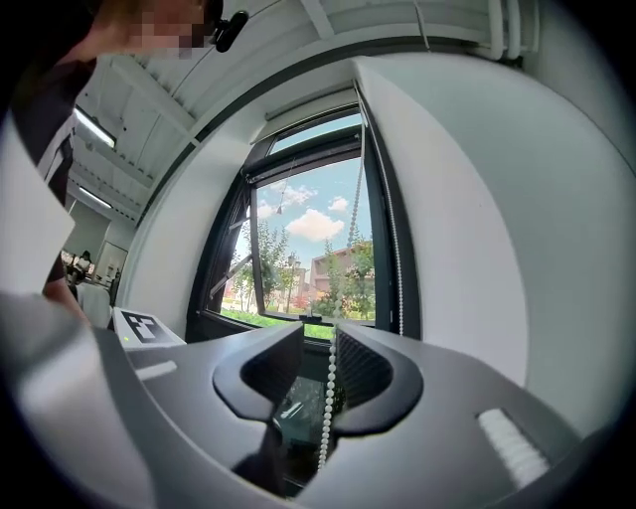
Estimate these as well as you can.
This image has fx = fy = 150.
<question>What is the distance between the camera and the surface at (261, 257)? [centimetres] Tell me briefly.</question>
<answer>76.4 cm or so.</answer>
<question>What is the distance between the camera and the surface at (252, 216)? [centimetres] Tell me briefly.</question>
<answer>78.9 cm or so.</answer>
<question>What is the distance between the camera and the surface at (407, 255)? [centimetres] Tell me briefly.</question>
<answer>27.1 cm or so.</answer>
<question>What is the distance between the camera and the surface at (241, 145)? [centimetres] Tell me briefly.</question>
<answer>73.5 cm or so.</answer>
